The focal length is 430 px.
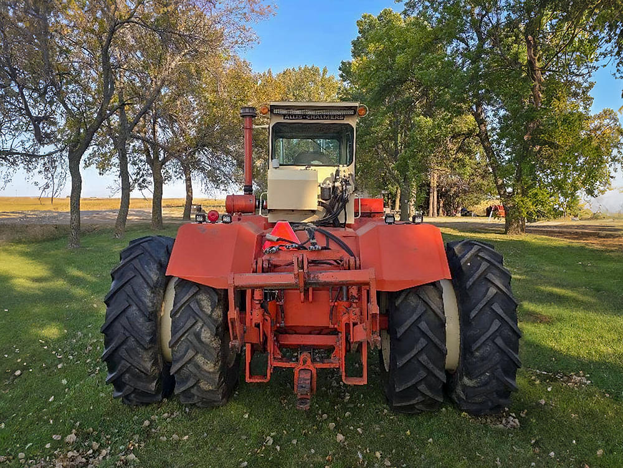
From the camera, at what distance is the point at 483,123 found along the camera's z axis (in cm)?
1883

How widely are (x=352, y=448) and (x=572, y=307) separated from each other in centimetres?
625

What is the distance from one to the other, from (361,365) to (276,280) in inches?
96.2

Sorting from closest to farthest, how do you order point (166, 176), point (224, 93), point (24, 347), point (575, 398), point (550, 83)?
point (575, 398)
point (24, 347)
point (550, 83)
point (224, 93)
point (166, 176)

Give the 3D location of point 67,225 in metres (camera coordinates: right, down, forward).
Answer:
(-12.25, -0.42, 21.44)

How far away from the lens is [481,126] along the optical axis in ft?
61.5

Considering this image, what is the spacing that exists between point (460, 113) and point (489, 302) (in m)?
15.4

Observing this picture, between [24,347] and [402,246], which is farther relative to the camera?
[24,347]

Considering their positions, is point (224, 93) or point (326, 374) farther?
point (224, 93)

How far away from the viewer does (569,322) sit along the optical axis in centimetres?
704

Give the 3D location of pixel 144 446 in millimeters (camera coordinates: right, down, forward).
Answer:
(-1423, 1805, 3631)

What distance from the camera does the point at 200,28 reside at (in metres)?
16.8

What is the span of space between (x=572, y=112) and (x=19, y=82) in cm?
1923

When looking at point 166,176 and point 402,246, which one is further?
point 166,176

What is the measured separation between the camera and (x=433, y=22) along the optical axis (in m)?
18.4

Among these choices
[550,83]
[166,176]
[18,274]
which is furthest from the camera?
[166,176]

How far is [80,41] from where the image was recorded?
15.9 m

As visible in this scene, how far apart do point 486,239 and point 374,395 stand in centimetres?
1467

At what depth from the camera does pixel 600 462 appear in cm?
337

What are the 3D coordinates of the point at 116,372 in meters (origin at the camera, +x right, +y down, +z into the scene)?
(-1.80, 1.28, 3.95)

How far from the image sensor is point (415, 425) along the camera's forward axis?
3.86 metres

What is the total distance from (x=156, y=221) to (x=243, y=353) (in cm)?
2097

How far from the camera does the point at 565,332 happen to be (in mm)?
6504
